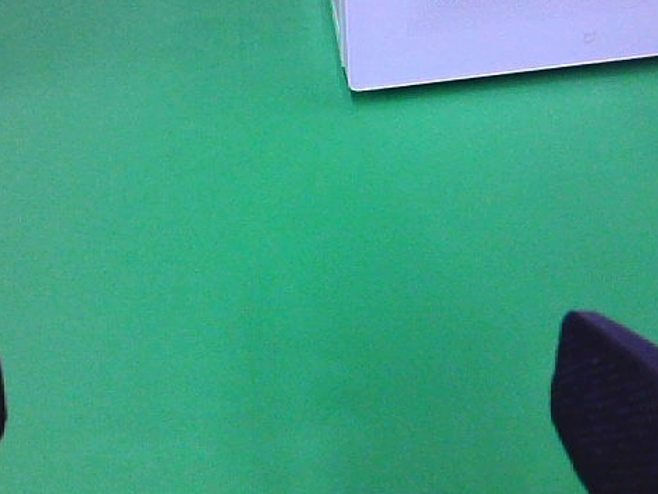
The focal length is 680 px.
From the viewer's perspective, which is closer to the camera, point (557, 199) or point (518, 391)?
point (518, 391)

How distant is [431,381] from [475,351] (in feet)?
0.103

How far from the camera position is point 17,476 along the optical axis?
0.374 m

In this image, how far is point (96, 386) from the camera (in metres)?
0.403

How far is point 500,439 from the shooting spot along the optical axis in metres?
0.370

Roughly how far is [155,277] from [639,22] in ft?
1.274

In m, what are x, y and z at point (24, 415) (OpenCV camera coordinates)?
(-0.175, 0.096, 0.395)

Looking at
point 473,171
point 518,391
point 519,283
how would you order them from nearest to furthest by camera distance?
point 518,391 < point 519,283 < point 473,171

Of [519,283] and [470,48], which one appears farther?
[470,48]

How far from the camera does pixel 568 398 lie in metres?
0.123

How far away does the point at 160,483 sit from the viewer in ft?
1.203

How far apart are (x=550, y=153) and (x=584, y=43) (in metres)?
0.097

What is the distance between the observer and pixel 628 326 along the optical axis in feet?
1.327

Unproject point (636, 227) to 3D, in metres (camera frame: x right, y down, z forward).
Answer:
(0.190, -0.013, 0.445)

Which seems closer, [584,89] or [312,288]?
[312,288]

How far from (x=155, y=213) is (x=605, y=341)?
40.9 cm

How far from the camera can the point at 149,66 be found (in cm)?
58.8

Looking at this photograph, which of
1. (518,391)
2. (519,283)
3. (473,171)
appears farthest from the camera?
(473,171)

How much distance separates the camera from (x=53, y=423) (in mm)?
391

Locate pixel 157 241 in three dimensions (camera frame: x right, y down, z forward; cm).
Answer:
(-11.7, -0.4, 46.6)

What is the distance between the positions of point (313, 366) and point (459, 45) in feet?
0.859

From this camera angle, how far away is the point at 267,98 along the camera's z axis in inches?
21.64

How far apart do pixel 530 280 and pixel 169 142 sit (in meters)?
0.283
